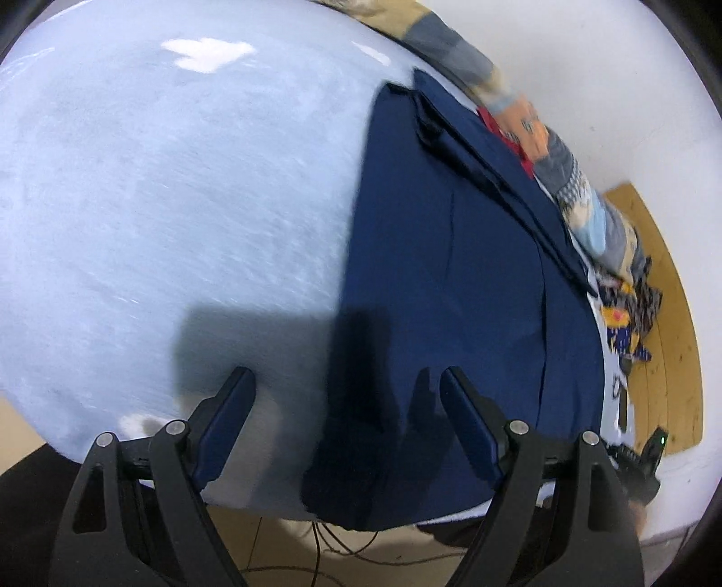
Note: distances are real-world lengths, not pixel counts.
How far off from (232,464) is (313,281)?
0.285 feet

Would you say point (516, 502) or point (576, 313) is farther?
point (576, 313)

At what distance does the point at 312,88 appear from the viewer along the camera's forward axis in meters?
0.186

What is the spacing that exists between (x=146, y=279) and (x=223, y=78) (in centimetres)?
16.5

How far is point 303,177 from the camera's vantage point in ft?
0.474

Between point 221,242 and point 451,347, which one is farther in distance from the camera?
point 451,347

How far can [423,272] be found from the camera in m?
0.153

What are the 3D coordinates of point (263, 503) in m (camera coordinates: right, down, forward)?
(-0.033, 0.082, 0.084)

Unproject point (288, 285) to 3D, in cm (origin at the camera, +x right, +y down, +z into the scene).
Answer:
(-2.6, -0.5, 12.1)

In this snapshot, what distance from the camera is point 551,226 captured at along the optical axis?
0.333 m

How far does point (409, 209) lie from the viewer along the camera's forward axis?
6.52 inches

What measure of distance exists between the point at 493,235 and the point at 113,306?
0.274 m

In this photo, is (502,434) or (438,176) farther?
(438,176)

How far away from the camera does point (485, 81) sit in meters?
0.445

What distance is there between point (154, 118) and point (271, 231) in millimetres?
107

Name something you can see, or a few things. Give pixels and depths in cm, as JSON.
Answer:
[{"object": "navy garment", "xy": [451, 271], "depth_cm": 16.8}]

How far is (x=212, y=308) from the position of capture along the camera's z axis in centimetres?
10.1

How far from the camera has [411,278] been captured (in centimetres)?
14.7
